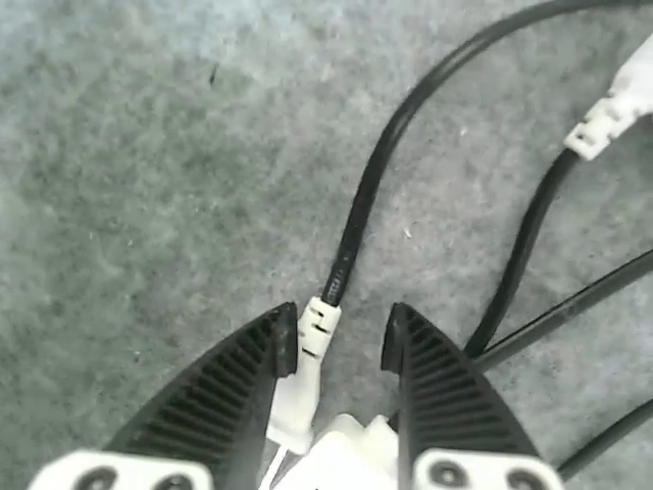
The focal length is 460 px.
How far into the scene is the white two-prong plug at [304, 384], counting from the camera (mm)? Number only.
133

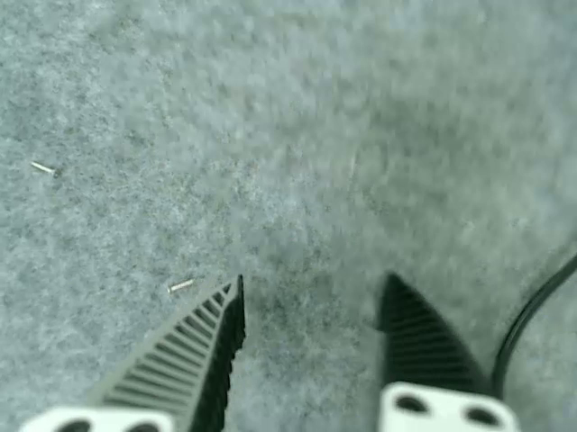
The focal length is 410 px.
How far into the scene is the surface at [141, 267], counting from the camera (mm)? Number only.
122

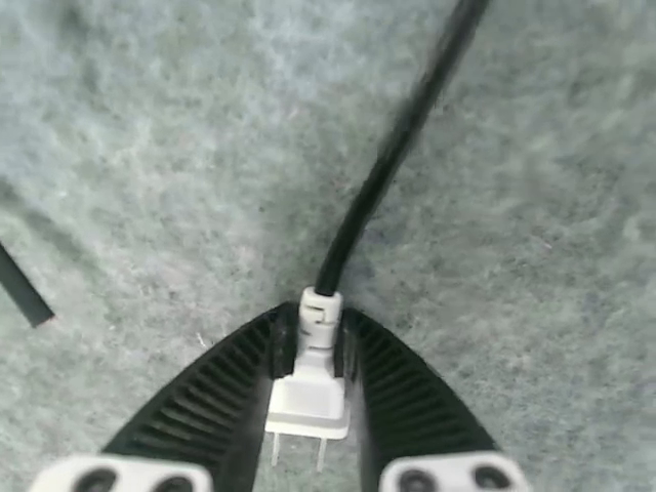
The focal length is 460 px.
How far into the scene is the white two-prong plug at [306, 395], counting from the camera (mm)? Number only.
124

